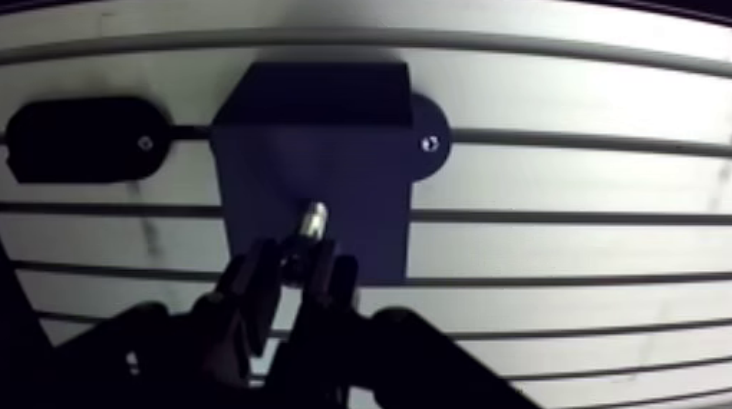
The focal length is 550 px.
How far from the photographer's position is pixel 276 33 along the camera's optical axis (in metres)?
0.249

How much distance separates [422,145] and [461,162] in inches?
1.15

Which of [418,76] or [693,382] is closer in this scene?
[418,76]

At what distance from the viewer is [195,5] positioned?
23.4cm

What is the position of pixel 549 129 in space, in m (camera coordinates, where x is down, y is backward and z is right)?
(-0.038, -0.267, 0.093)

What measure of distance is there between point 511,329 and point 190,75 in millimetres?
255

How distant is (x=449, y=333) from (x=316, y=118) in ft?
0.701

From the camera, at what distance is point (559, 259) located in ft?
1.042

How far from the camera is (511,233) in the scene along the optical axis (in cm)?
30.7

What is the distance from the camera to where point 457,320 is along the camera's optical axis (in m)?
0.349

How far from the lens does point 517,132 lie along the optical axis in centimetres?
27.7

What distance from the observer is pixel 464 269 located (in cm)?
32.2

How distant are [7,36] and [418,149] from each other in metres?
0.228

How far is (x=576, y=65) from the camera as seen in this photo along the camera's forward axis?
247 millimetres

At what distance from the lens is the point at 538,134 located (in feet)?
0.906

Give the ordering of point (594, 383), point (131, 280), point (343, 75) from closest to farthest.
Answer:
1. point (343, 75)
2. point (131, 280)
3. point (594, 383)

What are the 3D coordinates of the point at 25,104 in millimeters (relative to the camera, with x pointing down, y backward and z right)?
(-56, -263, -193)

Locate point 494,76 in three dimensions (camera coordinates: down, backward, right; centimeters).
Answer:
(-6.1, -25.3, 6.1)

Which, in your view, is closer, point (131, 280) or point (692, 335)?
point (131, 280)

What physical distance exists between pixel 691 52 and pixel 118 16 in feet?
0.938

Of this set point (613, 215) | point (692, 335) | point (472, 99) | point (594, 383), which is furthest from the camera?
point (594, 383)

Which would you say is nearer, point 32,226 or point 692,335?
point 32,226

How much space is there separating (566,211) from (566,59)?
92 millimetres
